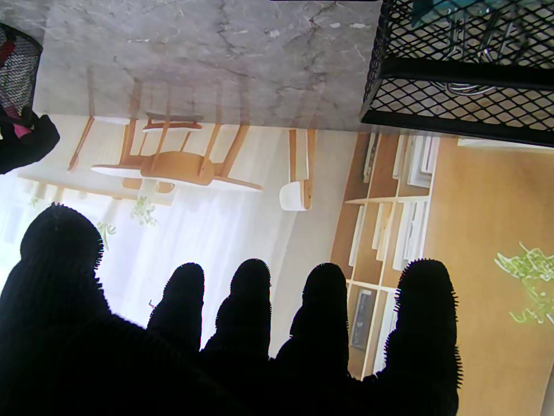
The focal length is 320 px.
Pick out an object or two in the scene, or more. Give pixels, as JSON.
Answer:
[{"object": "mesh tray", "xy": [487, 86]}]

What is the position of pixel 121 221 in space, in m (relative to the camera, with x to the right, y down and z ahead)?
(-0.303, 0.026, 0.581)

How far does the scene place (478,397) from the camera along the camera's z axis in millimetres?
398

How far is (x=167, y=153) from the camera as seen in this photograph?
1.932 feet

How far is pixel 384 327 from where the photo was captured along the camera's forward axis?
16.55 inches

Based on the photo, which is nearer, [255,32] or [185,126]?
[255,32]

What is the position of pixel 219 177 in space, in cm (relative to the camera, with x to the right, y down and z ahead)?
(-10.1, -5.2, 53.9)

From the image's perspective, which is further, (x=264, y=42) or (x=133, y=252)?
(x=133, y=252)

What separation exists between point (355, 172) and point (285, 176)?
4.10 inches

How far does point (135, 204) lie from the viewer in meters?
0.578

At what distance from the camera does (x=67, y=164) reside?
69.1 centimetres

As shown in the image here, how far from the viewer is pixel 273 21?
0.795ft

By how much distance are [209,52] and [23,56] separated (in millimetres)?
219

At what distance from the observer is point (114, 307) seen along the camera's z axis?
20.74 inches

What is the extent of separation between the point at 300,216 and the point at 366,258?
0.110 m

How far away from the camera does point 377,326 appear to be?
423 mm

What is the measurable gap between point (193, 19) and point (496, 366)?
19.36 inches

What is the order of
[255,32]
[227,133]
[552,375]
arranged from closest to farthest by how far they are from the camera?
[255,32]
[552,375]
[227,133]
